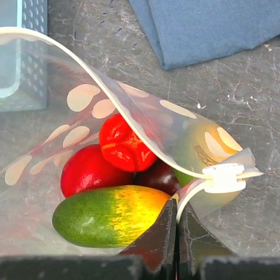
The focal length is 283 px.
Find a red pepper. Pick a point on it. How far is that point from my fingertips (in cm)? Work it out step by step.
Where the fingertips would meet: pixel (177, 203), depth ≈ 14.9 cm
Red pepper: pixel (123, 141), depth ≈ 27.0 cm
Ahead = object depth - fingertip depth = 27.0 - 14.9 = 12.1 cm
Right of the fingertips ≈ -5.3 cm
Down from the fingertips ≈ -4.6 cm
Total distance = √(ahead² + right² + down²) = √(12.1² + (-5.3)² + (-4.6)²) = 14.0 cm
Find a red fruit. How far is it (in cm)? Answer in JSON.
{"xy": [86, 171], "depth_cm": 28.6}
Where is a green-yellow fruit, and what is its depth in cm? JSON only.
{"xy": [109, 214], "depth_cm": 24.1}
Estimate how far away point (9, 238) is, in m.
0.359
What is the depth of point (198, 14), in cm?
38.2
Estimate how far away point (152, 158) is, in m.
0.279
